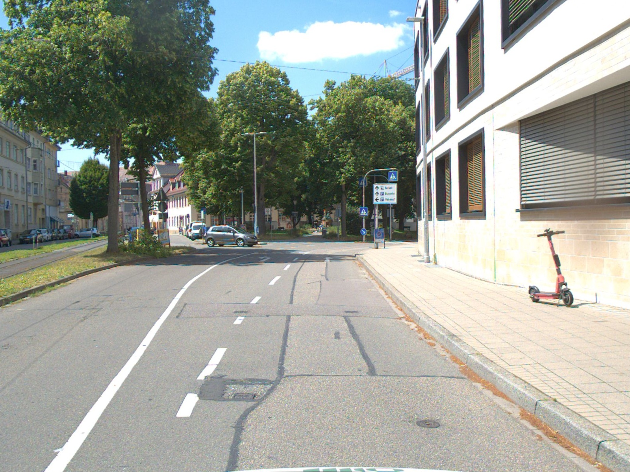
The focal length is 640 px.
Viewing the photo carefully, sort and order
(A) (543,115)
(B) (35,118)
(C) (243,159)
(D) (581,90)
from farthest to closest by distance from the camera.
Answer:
(C) (243,159) → (B) (35,118) → (A) (543,115) → (D) (581,90)

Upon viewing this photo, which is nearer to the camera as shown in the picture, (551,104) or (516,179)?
(551,104)

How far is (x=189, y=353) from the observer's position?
7766mm

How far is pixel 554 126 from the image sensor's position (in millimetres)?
11992

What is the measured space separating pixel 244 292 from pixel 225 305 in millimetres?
2310

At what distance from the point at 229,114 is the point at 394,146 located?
17592 mm

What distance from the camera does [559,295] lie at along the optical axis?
10.3 metres

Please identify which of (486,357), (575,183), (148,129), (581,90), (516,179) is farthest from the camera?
(148,129)

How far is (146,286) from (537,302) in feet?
33.5

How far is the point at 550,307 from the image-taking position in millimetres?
10060

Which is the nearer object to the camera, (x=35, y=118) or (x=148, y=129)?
(x=35, y=118)

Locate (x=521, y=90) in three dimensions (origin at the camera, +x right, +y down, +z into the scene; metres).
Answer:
(4.16, -2.80, 12.77)

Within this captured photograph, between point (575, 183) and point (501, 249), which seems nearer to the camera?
point (575, 183)

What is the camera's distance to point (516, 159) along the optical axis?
13.6 metres

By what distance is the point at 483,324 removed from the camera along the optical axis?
902cm

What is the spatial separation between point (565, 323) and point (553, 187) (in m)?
4.35

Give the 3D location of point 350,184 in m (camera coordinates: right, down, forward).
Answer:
(3.70, -5.15, 66.75)

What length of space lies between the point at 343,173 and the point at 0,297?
49.8m

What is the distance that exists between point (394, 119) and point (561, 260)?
54.6 m

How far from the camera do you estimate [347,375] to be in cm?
682

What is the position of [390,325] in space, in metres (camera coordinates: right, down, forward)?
(1.18, 1.34, 9.97)

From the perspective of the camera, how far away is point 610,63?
9.14 metres

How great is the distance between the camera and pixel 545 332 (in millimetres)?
8139
